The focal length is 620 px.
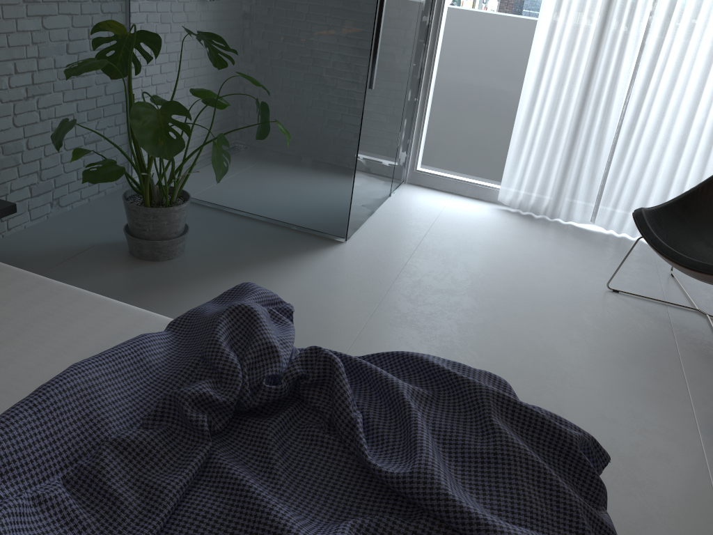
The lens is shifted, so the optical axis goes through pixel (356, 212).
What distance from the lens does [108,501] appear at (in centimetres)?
102

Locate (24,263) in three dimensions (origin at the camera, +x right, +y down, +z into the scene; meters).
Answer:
(-1.46, 0.22, 2.71)

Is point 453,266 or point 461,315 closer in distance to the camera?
point 461,315

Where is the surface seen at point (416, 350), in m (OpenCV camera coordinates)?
(0.24, 0.55, 2.46)

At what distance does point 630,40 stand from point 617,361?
199 centimetres

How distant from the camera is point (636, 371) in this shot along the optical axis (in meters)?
2.52

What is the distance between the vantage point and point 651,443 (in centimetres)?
212

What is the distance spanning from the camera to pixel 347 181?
321 centimetres

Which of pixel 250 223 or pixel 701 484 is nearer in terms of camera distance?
pixel 701 484

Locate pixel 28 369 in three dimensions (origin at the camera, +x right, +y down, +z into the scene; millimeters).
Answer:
(-759, 363, 1423)

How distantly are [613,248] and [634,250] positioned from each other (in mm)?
136

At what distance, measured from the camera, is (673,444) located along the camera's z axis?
83.9 inches

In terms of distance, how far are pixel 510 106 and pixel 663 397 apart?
2.19 m

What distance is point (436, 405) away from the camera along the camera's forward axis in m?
1.24

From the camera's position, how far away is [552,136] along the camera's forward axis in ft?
12.8

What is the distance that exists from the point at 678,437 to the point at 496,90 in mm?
2466

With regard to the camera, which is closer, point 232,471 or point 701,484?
point 232,471

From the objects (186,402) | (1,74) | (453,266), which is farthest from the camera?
(453,266)

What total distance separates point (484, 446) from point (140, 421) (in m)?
0.65

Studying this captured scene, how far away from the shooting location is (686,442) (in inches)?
84.4

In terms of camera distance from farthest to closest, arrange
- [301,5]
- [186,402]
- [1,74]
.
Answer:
[301,5]
[1,74]
[186,402]

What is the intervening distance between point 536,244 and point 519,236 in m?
0.13

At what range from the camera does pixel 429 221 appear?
3766 millimetres
